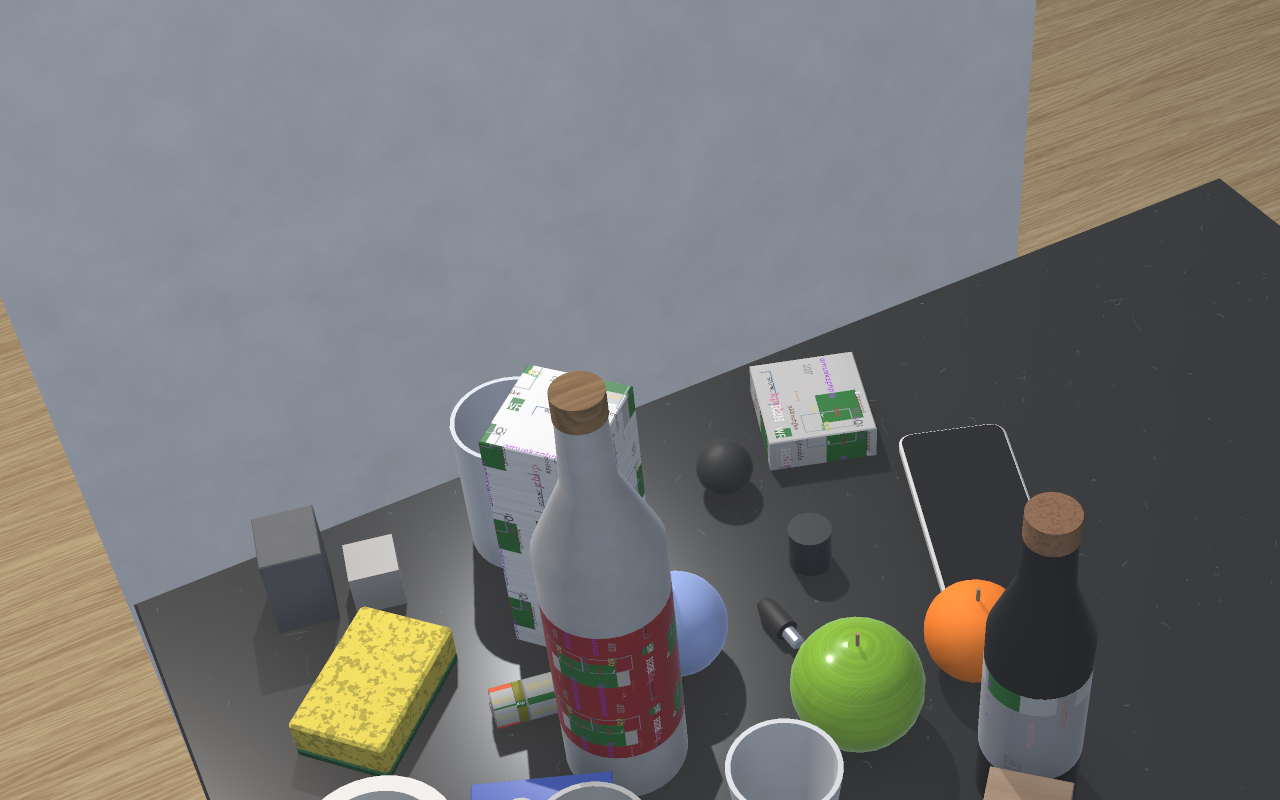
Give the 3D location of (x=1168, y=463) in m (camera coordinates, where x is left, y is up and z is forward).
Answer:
(-0.366, -0.044, 1.284)

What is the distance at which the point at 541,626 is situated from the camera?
1.194 meters

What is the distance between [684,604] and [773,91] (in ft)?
2.039

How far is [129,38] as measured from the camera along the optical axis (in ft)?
4.320

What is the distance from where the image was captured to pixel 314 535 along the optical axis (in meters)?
1.208

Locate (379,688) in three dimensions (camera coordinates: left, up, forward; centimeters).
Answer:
(16.2, -18.0, 115.6)

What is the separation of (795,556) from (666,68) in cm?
50.3

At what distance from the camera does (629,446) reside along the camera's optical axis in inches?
44.60

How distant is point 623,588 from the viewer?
0.993 metres

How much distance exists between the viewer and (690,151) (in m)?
1.613

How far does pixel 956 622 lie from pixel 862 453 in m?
0.209

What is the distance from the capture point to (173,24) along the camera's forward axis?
4.348ft

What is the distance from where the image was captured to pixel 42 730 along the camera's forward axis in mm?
2056

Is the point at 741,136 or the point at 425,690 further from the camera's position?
the point at 741,136

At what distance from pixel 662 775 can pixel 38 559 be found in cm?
135.5

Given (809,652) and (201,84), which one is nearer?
(809,652)
